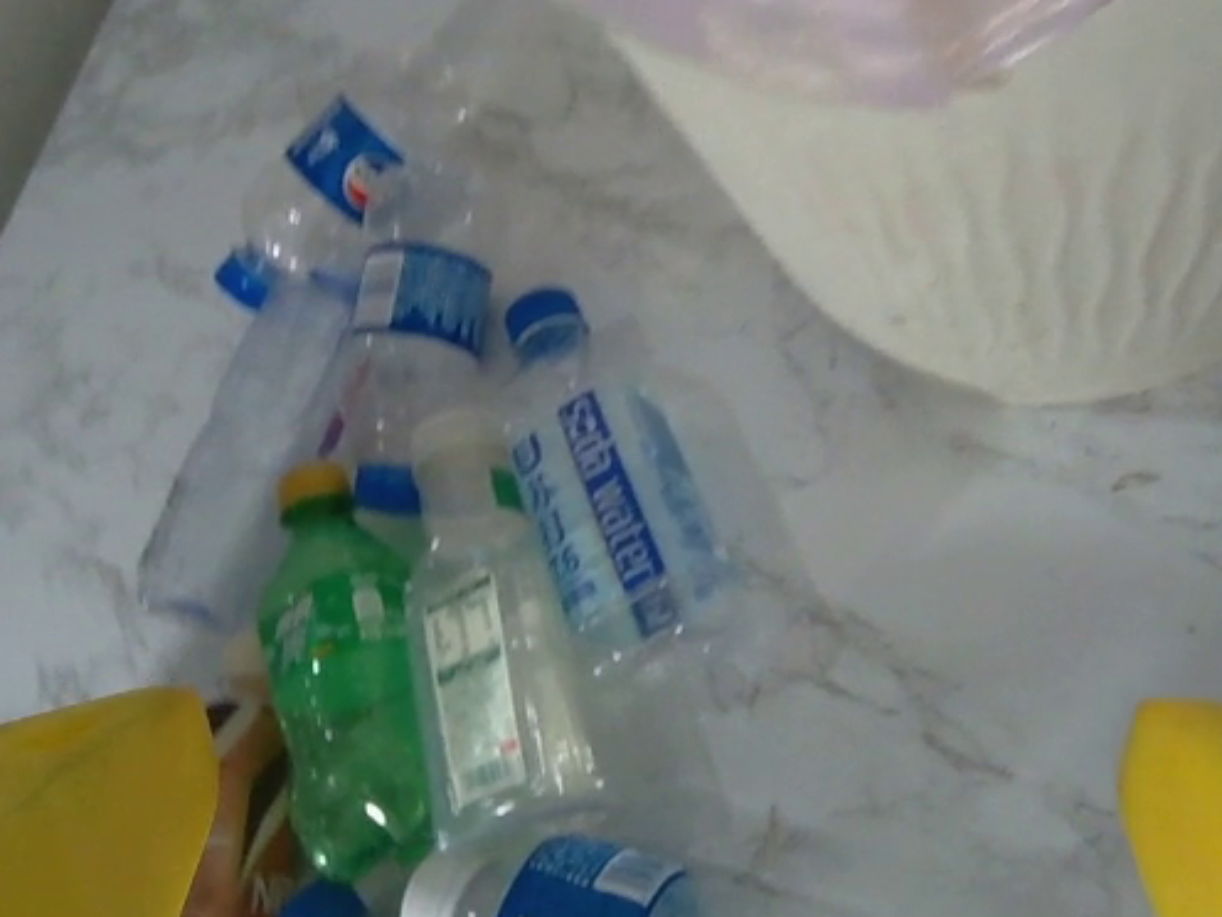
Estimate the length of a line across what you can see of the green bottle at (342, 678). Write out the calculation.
Physical size ≈ 16.0 cm
Opposite edges: (329, 463), (355, 879)
Size in the image = √((355 − 329)² + (879 − 463)²) = 417 px
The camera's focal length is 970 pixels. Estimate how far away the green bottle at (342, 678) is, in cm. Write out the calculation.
Depth = focal length × physical size ÷ size in the image = 970 × 16.0 ÷ 417 = 37.2 cm
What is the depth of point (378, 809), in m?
0.339
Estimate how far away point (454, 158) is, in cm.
50.8
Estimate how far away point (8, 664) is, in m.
0.491
